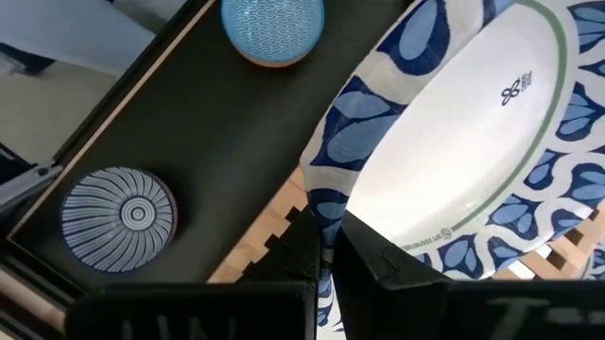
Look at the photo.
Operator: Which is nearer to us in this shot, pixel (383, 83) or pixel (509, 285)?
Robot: Pixel (509, 285).
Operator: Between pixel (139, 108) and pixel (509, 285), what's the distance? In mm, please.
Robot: 430 mm.
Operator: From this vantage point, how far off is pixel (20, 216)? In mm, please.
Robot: 371 mm.
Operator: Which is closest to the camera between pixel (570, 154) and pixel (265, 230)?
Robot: Pixel (570, 154).
